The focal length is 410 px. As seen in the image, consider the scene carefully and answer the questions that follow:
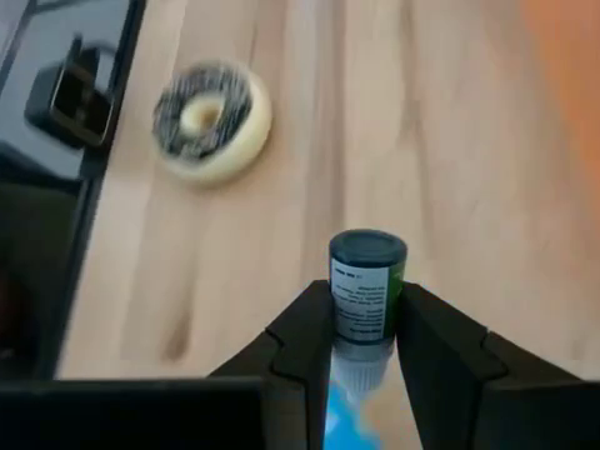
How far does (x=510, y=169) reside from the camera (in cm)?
20.9

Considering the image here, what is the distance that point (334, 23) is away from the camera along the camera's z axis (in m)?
0.289

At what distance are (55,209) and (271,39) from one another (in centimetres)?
21.3

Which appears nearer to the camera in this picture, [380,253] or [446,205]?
[380,253]

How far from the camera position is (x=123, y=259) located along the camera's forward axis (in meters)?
0.275

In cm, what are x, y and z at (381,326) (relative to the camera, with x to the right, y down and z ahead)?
(1.9, 2.3, 9.1)

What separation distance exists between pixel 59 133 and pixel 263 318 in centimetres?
20.1

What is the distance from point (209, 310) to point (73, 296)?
10.6cm

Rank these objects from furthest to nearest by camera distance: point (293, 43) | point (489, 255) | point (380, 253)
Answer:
point (293, 43), point (489, 255), point (380, 253)

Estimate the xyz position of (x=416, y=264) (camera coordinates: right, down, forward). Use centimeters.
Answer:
(6.1, 2.1, 20.8)

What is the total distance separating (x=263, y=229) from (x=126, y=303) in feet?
0.330

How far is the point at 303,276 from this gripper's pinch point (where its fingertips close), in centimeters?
12.1

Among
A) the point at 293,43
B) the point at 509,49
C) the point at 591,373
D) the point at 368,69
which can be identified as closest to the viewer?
the point at 591,373

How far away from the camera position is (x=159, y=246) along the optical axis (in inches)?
10.57

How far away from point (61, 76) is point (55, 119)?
0.105 ft

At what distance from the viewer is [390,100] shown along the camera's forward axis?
0.818 feet

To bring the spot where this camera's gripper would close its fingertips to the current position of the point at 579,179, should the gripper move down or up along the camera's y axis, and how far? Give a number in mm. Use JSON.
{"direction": "up", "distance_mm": 42}

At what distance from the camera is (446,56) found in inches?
9.74

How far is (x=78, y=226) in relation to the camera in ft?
0.973

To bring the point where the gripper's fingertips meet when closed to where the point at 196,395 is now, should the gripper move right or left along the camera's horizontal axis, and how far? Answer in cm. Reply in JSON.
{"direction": "left", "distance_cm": 2.6}

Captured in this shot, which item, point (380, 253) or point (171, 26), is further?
point (171, 26)

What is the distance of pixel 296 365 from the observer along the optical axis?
62 mm

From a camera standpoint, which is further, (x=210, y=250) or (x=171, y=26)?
(x=171, y=26)

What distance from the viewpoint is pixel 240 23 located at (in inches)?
12.65

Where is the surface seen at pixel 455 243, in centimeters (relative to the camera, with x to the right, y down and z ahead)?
(8.1, 0.9, 20.5)

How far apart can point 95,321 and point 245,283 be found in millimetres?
107

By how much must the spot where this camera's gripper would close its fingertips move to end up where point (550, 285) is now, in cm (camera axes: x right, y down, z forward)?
(10.2, 1.0, 7.5)
